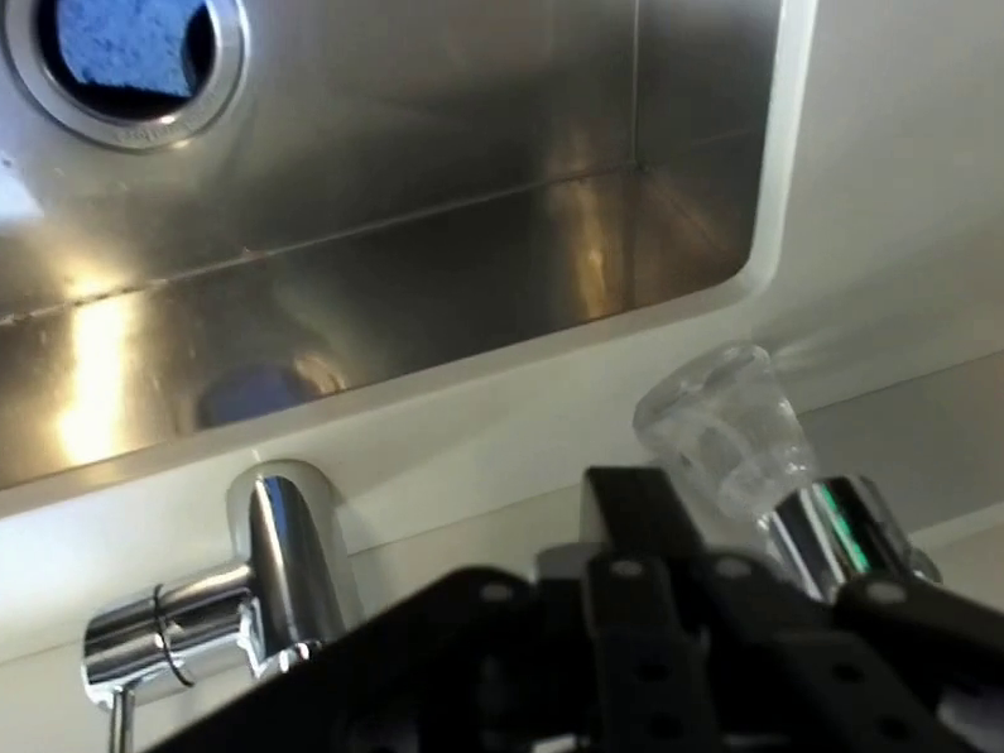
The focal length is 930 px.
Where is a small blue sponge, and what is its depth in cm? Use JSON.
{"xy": [125, 15], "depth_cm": 46.6}
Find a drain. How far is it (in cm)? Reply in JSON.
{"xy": [130, 119], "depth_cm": 50.4}
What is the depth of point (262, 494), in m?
0.450
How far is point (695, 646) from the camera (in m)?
0.102
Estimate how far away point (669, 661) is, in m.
0.099
